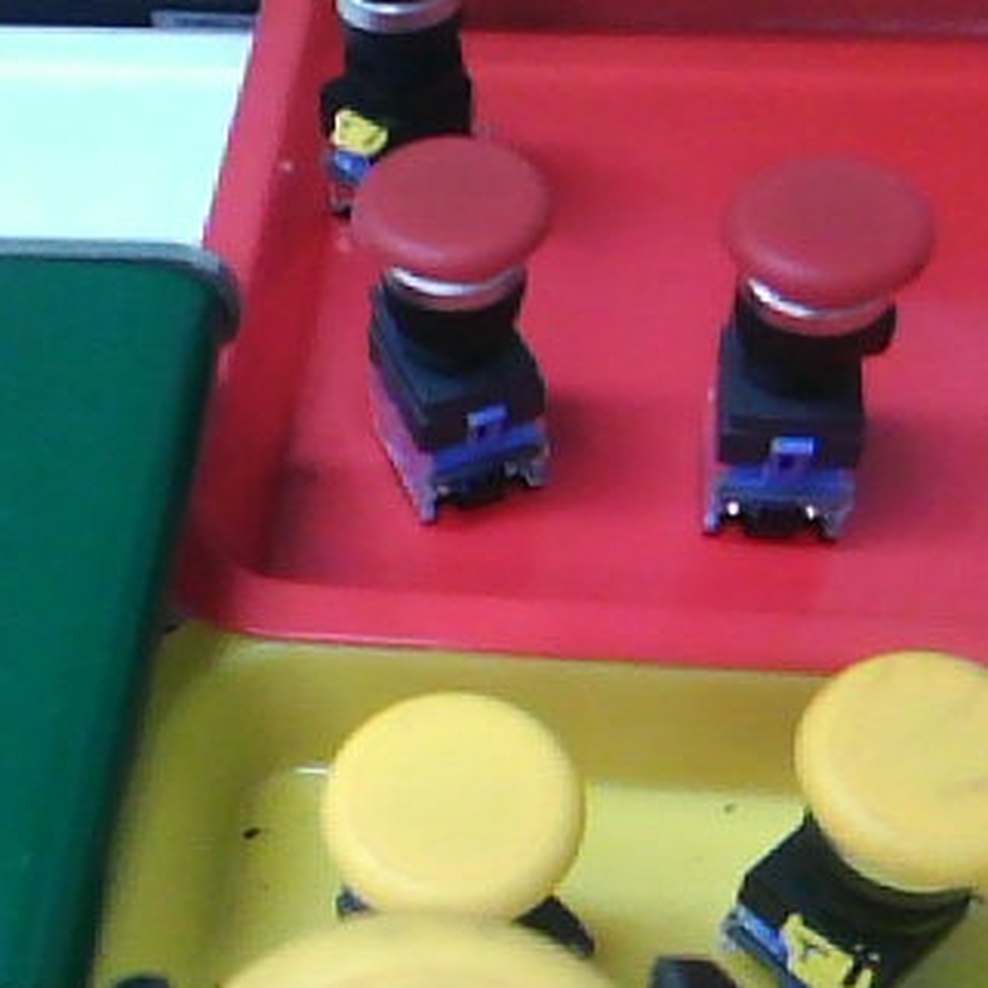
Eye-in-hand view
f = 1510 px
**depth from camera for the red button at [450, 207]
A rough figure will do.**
Its depth is about 29 centimetres.

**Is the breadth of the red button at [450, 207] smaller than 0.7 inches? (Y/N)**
N.

